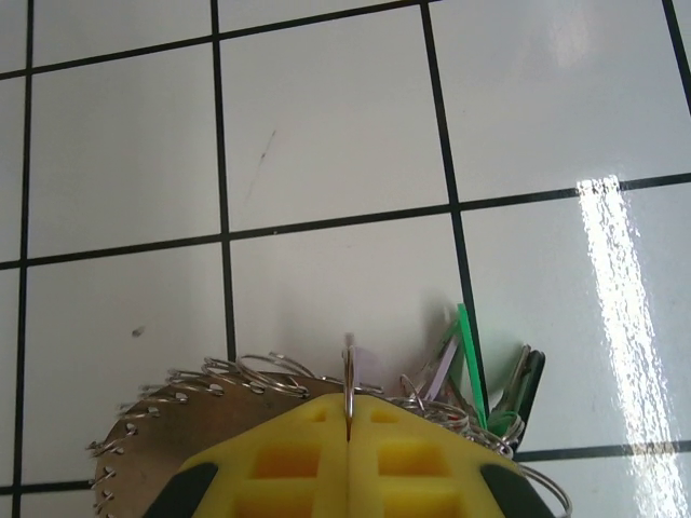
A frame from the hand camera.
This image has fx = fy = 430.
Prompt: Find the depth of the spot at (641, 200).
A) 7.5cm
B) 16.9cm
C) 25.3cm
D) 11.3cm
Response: B

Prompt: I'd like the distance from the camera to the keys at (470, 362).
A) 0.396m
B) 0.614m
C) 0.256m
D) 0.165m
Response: D

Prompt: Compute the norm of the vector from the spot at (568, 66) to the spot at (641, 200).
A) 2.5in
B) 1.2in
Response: A

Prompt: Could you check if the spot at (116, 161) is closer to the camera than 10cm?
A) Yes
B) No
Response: B

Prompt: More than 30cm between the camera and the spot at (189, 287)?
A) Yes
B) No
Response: B

